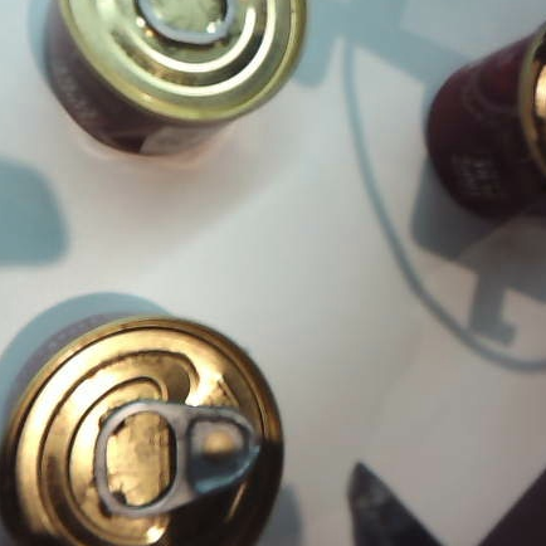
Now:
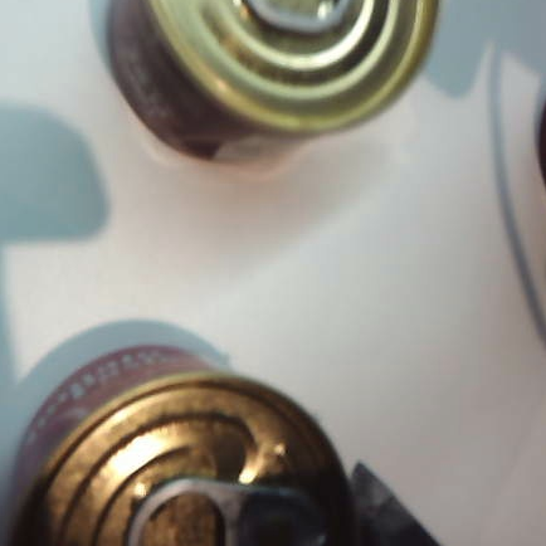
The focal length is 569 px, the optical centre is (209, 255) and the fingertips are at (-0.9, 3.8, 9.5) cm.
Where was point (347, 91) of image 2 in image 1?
[238, 87]
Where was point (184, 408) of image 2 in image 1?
[137, 346]
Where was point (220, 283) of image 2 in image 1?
[160, 256]
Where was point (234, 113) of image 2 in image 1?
[146, 111]
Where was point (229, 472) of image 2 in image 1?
[177, 396]
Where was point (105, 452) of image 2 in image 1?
[74, 382]
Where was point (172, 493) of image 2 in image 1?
[131, 412]
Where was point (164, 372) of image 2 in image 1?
[119, 321]
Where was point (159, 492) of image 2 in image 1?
[119, 412]
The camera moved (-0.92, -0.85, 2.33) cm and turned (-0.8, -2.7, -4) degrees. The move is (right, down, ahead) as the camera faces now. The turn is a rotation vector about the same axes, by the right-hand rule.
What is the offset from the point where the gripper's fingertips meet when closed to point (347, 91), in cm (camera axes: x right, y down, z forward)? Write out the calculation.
In image 1: (238, 87)
Lens distortion: small
Without the rotation = (238, 87) rotated by (0.8, 2.7, 4) degrees = (277, 81)
Disparity in x = 277 - 347 = -70 px
Pixels from centre = 277 - 209 = 68 px
Depth = (focal length * move right - pixels from centre * move ahead) / disparity = (569 * (-0.92) - 68 * 2.33) / (-70) = (-523.48 - 158.44) / (-70) = -681.92 / (-70) = 9.7 cm
Right of the camera = (x - centre x) * depth / focal length = (347 - 209) * 9.7 / 569 = 2.4 cm
Down from the camera = (y - centre y) * depth / focal length = (91 - 255) * 9.7 / 569 = -2.8 cm
Offset = (right, down, depth) - fingertips = (2.4, -2.8, 9.7) - (-0.9, 3.8, 9.5) = (3.3, -6.6, 0.2) cm
Is that point where the fingertips would close? no
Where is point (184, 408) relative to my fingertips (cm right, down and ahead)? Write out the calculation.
In image 1: (137, 346)
Lens distortion: small
Without the rotation = (137, 346) rotated by (0.8, 2.7, 4) degrees = (158, 333)
Disparity in y = 333 - 408 = -75 px
Pixels from centre = 333 - 255 = 78 px
Depth = (focal length * move down - pixels from centre * move ahead) / disparity = (569 * (-0.85) - 78 * 2.33) / (-75) = (-483.65 - 181.74) / (-75) = -665.39 / (-75) = 8.9 cm
Right of the camera = (x - centre x) * depth / focal length = (184 - 209) * 8.9 / 569 = -0.4 cm
Down from the camera = (y - centre y) * depth / focal length = (408 - 255) * 8.9 / 569 = 2.4 cm
Offset = (right, down, depth) - fingertips = (-0.4, 2.4, 8.9) - (-0.9, 3.8, 9.5) = (0.5, -1.4, -0.6) cm
Is that point where the fingertips would close? maybe
